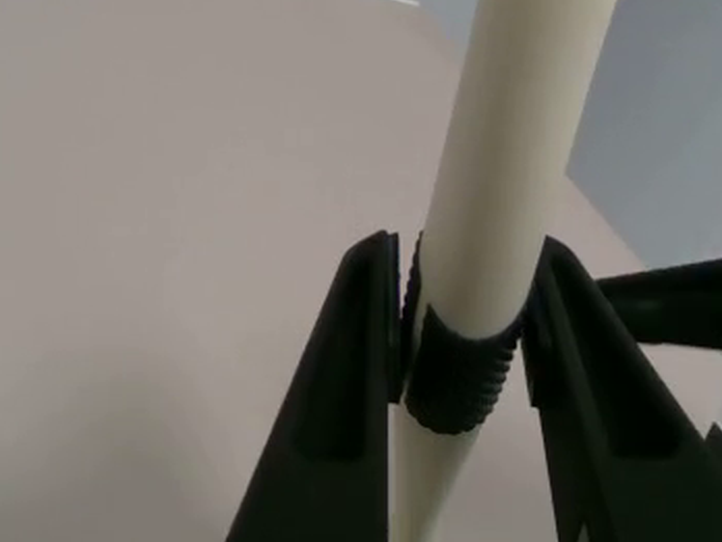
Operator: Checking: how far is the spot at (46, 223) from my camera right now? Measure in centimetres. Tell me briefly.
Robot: In camera coordinates, the spot at (46, 223) has a depth of 34.1 centimetres.
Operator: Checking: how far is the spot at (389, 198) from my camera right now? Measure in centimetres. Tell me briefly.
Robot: In camera coordinates, the spot at (389, 198) has a depth of 55.0 centimetres.
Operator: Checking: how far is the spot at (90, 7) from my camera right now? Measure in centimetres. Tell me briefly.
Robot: In camera coordinates, the spot at (90, 7) has a depth of 47.1 centimetres.
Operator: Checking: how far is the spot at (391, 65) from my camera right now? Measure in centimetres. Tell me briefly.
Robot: In camera coordinates, the spot at (391, 65) has a depth of 72.0 centimetres.
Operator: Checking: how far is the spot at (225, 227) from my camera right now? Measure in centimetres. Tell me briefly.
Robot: In camera coordinates, the spot at (225, 227) has a depth of 41.4 centimetres.
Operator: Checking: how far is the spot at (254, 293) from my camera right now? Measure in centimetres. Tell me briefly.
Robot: In camera coordinates, the spot at (254, 293) has a depth of 39.3 centimetres.
